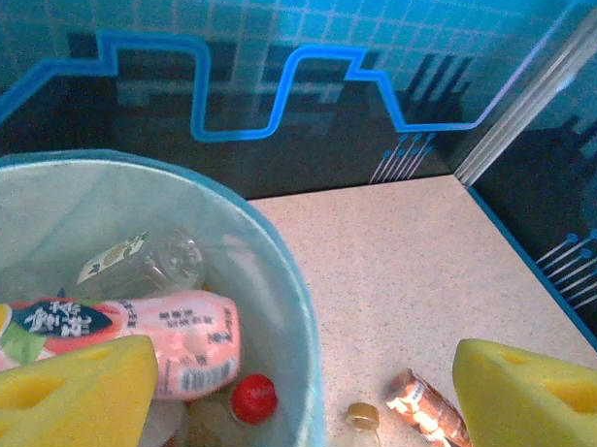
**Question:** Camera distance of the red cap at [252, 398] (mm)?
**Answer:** Approximately 255 mm.

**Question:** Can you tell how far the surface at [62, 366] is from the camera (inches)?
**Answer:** Approximately 2.9 in.

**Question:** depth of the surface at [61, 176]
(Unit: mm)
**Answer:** Approximately 263 mm.

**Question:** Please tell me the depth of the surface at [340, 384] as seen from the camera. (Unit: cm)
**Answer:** Approximately 52.4 cm.

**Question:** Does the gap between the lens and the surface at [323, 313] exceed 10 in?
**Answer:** Yes.

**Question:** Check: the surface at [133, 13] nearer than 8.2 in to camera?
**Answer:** No.

